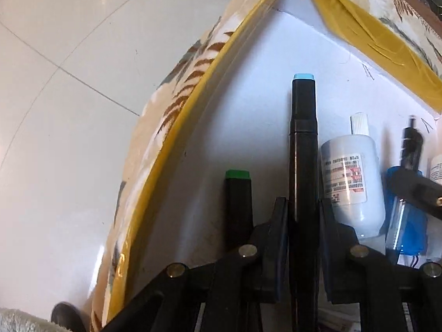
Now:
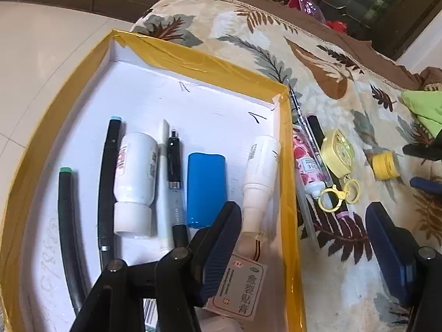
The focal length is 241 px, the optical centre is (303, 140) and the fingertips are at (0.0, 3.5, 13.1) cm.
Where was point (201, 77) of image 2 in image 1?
[386, 65]
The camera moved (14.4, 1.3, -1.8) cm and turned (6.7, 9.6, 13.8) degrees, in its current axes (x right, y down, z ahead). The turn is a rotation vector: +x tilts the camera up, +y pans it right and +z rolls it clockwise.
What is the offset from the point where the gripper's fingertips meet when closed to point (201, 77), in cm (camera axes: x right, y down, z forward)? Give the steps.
In image 1: (386, 65)
Lens distortion: too large to triangulate
Depth by eye ≈ 25.1 cm
Right of the camera ≈ -11.7 cm
Down from the camera ≈ -7.3 cm
Offset = (right, down, depth) - fingertips = (-11.7, -7.3, 25.1) - (0.0, 3.5, 13.1) = (-11.7, -10.8, 12.0) cm
Is that point where the fingertips would close? no
